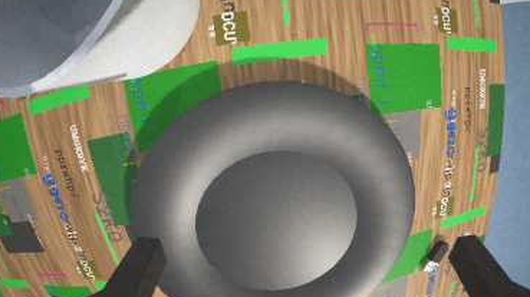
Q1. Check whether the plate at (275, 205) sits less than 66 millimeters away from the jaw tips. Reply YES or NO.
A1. NO

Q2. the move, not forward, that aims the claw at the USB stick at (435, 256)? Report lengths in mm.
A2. 125 to the right, then 115 down

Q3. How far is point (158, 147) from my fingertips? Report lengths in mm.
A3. 114

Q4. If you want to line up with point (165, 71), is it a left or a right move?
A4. left

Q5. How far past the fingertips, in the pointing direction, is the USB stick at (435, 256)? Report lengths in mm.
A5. 98

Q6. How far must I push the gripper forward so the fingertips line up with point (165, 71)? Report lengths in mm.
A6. 100

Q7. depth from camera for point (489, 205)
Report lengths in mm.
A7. 233

